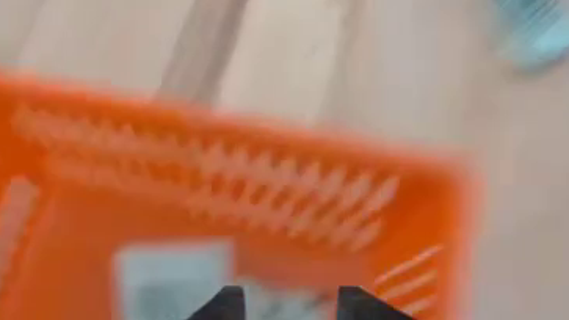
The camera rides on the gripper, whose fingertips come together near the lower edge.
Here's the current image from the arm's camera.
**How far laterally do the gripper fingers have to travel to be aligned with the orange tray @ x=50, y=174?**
Approximately 81 millimeters to the left.

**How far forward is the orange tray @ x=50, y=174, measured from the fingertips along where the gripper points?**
Close to 88 millimeters.

